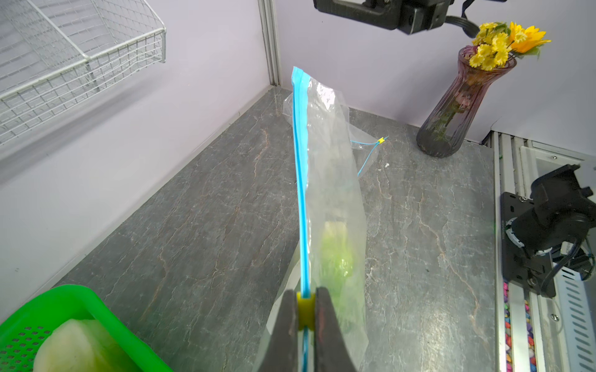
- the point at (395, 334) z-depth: 32.8cm
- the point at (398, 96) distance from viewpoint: 65.5cm
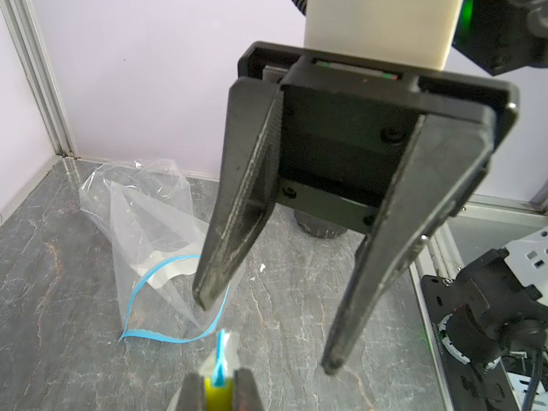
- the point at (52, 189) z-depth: 57.1cm
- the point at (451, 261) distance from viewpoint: 60.5cm
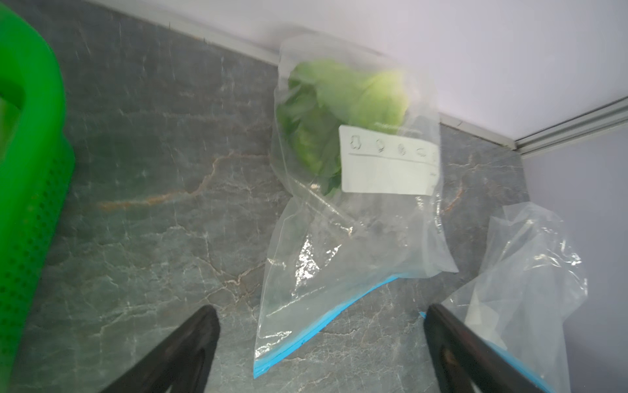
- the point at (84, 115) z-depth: 20.3cm
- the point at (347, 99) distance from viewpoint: 20.0cm
